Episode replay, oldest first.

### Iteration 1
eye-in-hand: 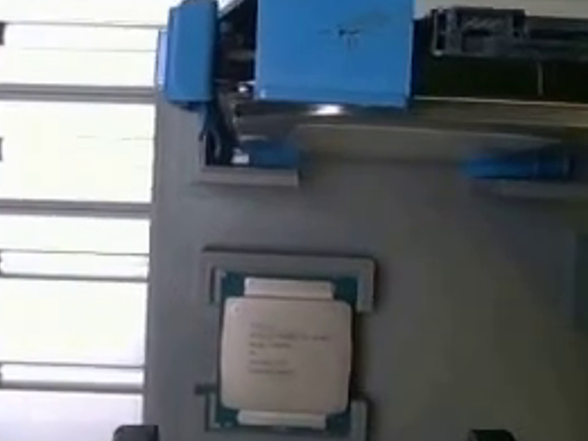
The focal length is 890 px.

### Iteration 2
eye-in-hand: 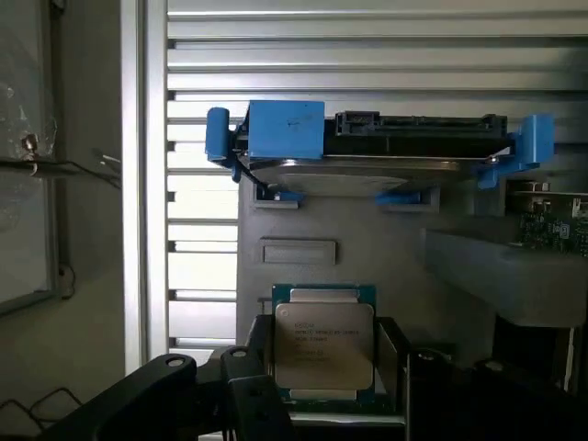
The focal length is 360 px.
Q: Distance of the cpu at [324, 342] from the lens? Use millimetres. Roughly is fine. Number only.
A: 135
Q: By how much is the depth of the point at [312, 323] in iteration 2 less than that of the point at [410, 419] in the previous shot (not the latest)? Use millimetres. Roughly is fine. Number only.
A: 173
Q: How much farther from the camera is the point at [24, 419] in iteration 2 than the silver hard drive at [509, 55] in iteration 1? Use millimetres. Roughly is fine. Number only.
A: 1031
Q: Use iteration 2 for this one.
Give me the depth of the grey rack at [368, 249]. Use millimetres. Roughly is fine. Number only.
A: 277
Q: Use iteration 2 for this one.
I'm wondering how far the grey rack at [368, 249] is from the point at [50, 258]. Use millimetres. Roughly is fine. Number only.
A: 1111
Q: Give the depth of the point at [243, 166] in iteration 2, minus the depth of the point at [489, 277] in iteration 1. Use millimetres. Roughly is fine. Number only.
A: -153
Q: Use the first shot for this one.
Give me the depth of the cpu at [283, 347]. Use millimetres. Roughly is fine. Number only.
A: 292
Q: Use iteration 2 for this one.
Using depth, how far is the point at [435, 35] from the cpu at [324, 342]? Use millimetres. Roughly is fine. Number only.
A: 255
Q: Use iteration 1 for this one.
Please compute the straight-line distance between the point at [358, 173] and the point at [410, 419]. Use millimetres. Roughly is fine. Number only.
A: 86
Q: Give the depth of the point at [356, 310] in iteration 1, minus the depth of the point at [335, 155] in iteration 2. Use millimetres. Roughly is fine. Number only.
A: 178
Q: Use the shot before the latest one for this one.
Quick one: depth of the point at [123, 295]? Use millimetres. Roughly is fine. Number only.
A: 310
